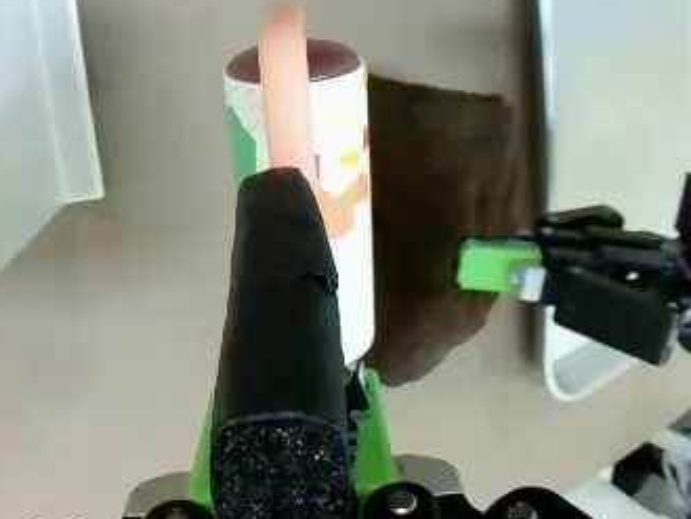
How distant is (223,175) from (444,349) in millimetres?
142

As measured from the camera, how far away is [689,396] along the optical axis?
800mm

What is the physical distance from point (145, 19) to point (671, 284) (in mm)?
270

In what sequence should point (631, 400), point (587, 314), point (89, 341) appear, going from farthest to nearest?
1. point (631, 400)
2. point (89, 341)
3. point (587, 314)

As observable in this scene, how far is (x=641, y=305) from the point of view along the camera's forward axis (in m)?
0.313

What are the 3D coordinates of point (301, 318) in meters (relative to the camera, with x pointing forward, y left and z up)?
(0.128, 0.007, -0.010)

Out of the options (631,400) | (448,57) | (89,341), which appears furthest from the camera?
(631,400)

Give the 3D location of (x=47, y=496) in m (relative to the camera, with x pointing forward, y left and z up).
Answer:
(0.366, 0.155, -0.128)

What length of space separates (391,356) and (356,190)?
0.563ft

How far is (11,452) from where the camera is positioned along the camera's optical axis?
34.8 centimetres

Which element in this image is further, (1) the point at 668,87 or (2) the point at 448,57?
(1) the point at 668,87

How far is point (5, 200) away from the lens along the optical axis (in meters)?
0.253

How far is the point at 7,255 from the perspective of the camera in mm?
253

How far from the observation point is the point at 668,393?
75.9 cm

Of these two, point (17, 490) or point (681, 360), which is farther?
point (681, 360)

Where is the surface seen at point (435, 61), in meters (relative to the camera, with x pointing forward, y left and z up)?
(0.445, -0.056, 0.118)

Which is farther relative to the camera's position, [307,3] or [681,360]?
[681,360]

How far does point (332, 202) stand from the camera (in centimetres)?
19.9

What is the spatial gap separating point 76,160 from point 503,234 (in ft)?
0.652

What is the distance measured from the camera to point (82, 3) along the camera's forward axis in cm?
31.3

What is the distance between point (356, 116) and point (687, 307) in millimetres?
198

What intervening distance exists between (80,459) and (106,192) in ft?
0.471

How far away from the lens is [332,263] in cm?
14.8
